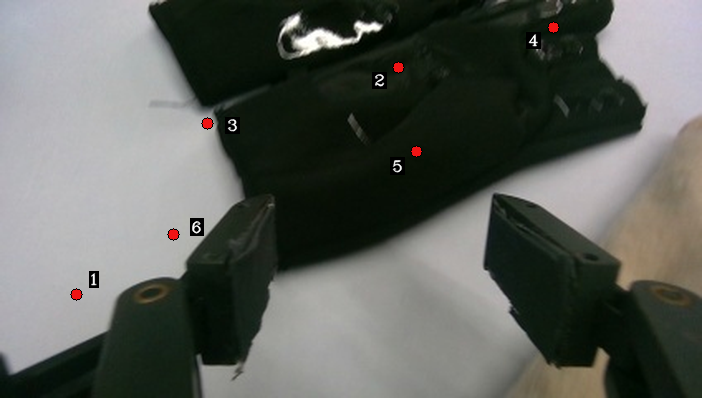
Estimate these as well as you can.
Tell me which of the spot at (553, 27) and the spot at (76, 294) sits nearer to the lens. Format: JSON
{"value": "spot at (76, 294)"}
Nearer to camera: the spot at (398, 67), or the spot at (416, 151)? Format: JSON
{"value": "spot at (416, 151)"}
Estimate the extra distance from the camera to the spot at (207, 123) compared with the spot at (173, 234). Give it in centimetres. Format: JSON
{"value_cm": 2.8}
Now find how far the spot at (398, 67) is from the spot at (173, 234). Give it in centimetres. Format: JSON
{"value_cm": 12.6}
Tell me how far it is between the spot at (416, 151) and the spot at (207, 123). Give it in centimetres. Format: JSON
{"value_cm": 10.5}
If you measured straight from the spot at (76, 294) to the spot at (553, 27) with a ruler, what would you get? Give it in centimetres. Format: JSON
{"value_cm": 24.8}
